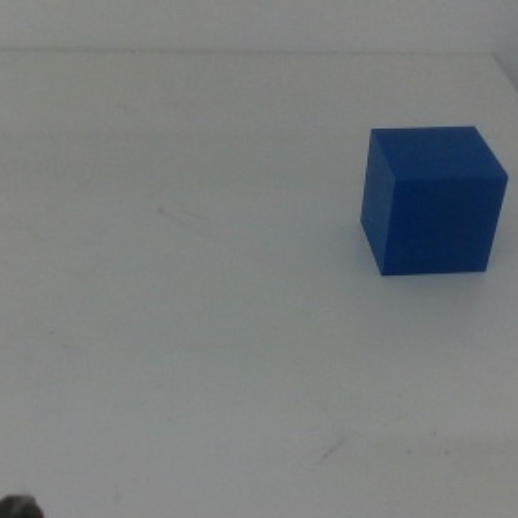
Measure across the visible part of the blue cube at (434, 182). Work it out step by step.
Physical size ≈ 6.7 cm
Edges: (434, 127), (434, 272)
Size in pixels = 272 - 127 = 145 px
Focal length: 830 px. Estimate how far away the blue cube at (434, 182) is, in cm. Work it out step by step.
Distance = focal length · physical size / size in pixels = 830 · 6.7 / 145 = 38.4 cm
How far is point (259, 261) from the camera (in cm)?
39.6
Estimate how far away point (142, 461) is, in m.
0.295
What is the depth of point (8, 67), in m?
0.573
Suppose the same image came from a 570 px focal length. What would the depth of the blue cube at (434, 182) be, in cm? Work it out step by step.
Distance = focal length · physical size / size in pixels = 570 · 6.7 / 145 = 26.3 cm
